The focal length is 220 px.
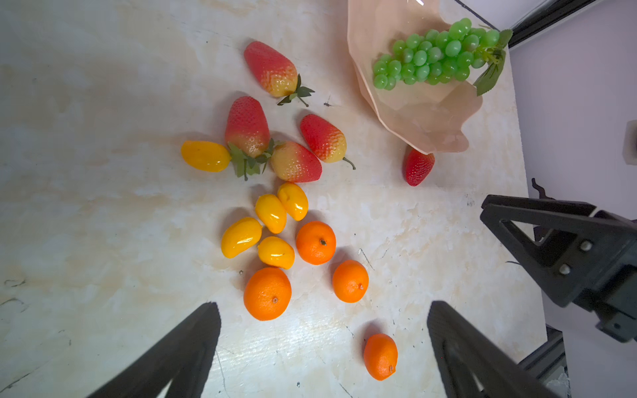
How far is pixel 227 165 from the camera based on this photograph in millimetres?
201

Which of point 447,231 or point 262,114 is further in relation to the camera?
point 447,231

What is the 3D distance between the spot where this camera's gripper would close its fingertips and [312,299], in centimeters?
16.0

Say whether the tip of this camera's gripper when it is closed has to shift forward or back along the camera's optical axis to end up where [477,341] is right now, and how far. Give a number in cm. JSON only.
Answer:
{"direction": "back", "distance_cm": 2.6}

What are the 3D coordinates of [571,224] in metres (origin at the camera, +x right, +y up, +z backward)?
(0.182, -0.023, -0.160)

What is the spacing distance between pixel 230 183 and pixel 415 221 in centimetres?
26.5

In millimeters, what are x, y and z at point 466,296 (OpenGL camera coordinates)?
(249, -167, -377)

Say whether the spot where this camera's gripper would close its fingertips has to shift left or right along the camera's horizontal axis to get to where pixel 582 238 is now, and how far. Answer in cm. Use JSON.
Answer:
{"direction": "right", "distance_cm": 19.0}

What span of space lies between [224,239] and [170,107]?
0.392 feet

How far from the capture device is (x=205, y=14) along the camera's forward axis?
0.220m

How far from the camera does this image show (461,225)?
394mm

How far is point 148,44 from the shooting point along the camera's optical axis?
194mm

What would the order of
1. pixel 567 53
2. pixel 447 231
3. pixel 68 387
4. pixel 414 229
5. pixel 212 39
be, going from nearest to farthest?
pixel 68 387, pixel 212 39, pixel 414 229, pixel 447 231, pixel 567 53

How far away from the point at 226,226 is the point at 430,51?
1.093 feet

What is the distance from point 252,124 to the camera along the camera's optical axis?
0.202 m

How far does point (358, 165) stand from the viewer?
29.4 centimetres

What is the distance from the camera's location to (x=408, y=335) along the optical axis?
1.000 feet

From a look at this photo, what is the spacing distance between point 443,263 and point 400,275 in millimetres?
98

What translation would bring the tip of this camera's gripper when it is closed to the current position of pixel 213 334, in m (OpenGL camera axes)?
(-0.046, -0.008, -0.001)

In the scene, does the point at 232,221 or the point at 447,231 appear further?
the point at 447,231

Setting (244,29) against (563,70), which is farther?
(563,70)

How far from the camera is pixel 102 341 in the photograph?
0.528ft

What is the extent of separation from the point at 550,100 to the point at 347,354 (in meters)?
0.756

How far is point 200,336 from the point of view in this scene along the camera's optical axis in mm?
86

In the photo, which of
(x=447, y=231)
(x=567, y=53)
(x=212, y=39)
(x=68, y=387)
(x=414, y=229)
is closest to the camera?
(x=68, y=387)

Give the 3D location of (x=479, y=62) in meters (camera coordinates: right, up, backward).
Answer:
(0.215, 0.162, -0.299)

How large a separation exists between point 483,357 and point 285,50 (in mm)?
293
